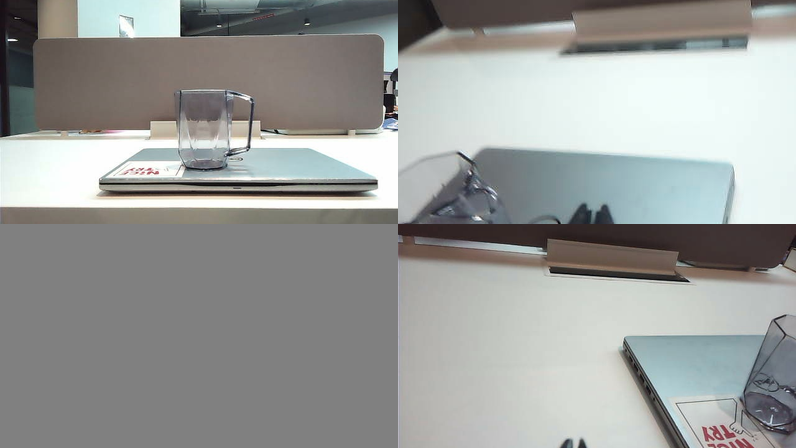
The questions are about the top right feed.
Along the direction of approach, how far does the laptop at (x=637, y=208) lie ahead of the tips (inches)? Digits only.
7.6
